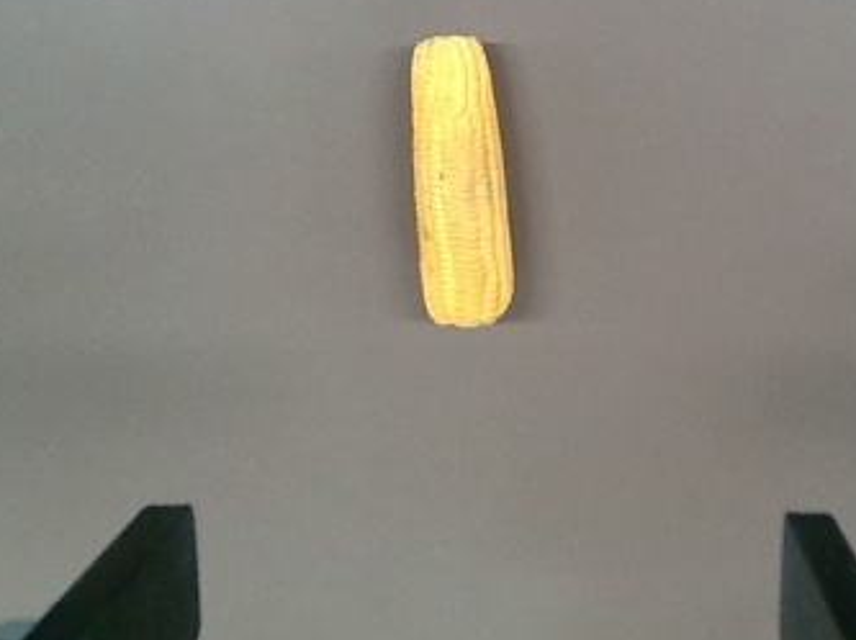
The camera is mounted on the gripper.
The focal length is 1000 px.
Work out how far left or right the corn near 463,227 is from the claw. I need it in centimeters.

3.8cm to the left.

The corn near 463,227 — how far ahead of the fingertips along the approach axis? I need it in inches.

Close to 13.9in.

